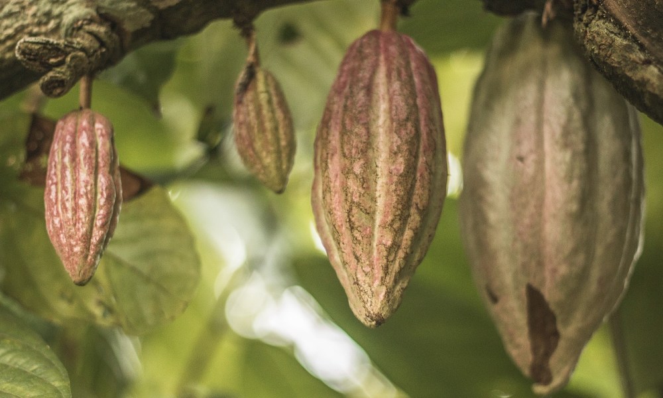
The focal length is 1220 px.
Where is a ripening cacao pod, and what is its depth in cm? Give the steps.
Pixel: (379, 170)
Edges: (369, 325), (387, 32)
Size in pixels = sqrt((387 - 369)**2 + (325 - 32)**2) = 294 px
Actual size ~ 16.0 cm
Distance = focal length * actual size / size in pixels = 1220 * 16.0 / 294 = 66.4 cm
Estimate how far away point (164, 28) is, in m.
0.727
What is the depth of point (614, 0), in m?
0.647
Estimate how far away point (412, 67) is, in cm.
70.0
